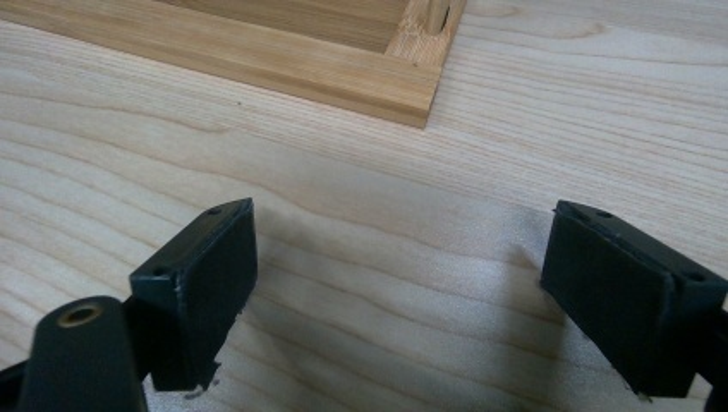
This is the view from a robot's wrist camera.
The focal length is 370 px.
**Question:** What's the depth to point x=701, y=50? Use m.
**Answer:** approximately 0.144 m

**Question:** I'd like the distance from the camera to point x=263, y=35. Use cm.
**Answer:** approximately 13.2 cm

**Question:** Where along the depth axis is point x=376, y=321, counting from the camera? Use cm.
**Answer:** approximately 9.7 cm

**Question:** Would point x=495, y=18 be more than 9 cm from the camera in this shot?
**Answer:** yes

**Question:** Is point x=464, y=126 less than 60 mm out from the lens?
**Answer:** no

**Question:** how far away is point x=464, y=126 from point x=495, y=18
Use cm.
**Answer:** approximately 6.0 cm

